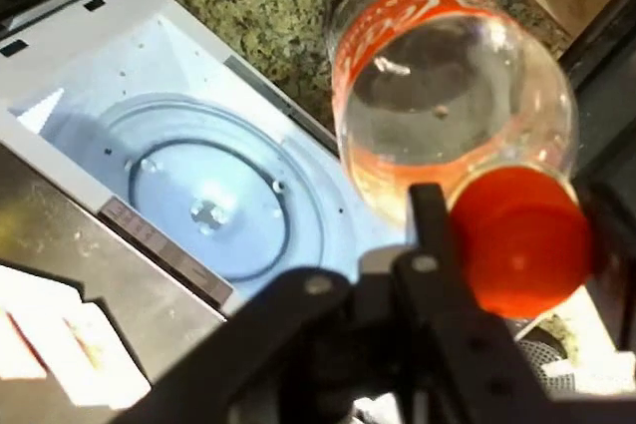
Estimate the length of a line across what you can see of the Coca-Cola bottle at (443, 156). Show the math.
Actual size: about 6.9 cm
Endpoints: (387, 220), (542, 47)
Size in pixels = sqrt((542 - 387)^2 + (220 - 47)^2) = 232 px
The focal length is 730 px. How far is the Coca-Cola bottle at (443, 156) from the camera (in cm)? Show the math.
Depth = focal length * actual size / size in pixels = 730 * 6.9 / 232 = 21.7 cm
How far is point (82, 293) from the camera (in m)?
0.481
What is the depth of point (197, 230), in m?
0.727
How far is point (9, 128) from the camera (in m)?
0.459
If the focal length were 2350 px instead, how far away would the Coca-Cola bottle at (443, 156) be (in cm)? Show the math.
Depth = focal length * actual size / size in pixels = 2350 * 6.9 / 232 = 69.9 cm
